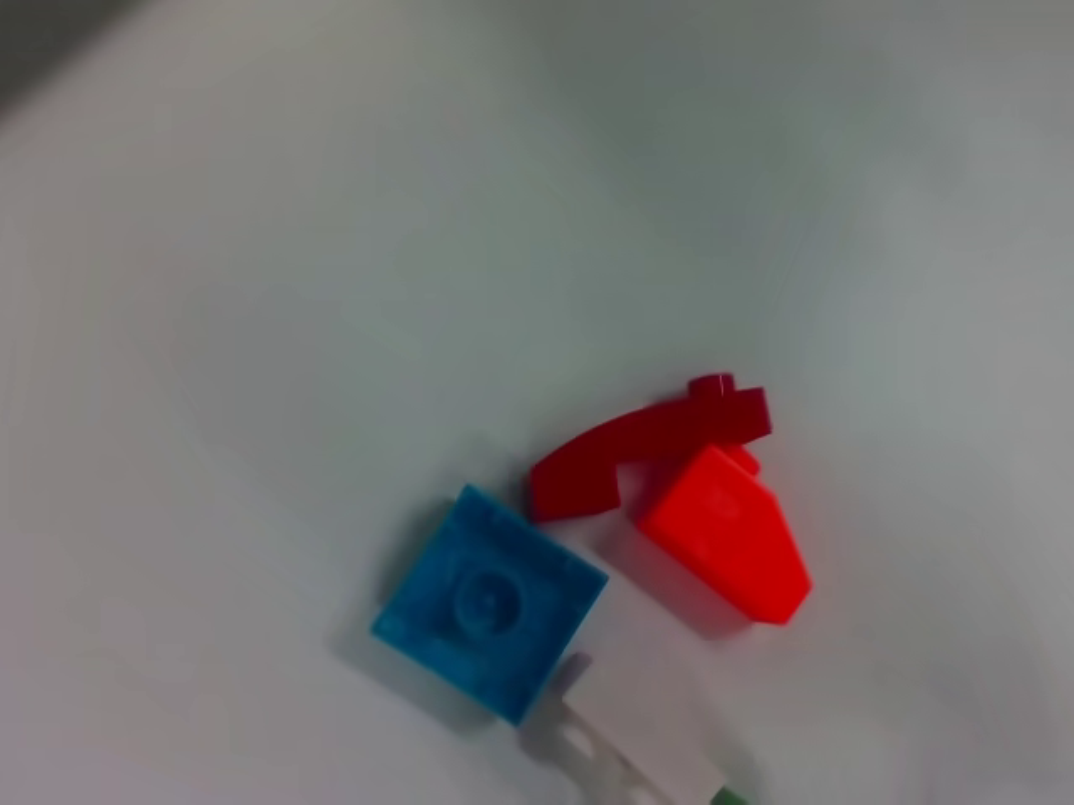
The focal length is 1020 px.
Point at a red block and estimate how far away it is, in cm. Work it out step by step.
Pixel: (722, 524)
Endpoints: (674, 485), (807, 593)
Size in pixels = √((807 − 674)² + (593 − 485)²) = 171 px
Actual size ≈ 3.1 cm
Distance from the camera = focal length × actual size ÷ size in pixels = 1020 × 3.1 ÷ 171 = 18.5 cm
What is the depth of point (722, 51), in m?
0.218
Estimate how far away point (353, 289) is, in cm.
20.0
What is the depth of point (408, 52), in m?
0.210
